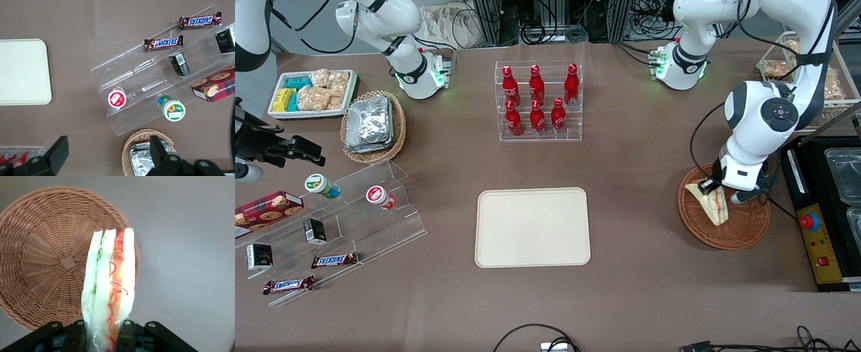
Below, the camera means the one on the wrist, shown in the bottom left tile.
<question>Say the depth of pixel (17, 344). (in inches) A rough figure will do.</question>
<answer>4 inches.</answer>
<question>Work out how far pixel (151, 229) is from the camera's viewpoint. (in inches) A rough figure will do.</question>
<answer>13 inches.</answer>
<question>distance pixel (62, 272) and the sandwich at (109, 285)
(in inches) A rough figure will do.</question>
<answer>8 inches.</answer>
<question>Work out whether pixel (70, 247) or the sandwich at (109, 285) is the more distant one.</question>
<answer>Pixel (70, 247).</answer>
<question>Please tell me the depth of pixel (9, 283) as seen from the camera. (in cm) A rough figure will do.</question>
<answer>29 centimetres.</answer>
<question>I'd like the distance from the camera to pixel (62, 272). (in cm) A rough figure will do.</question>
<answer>31 centimetres.</answer>
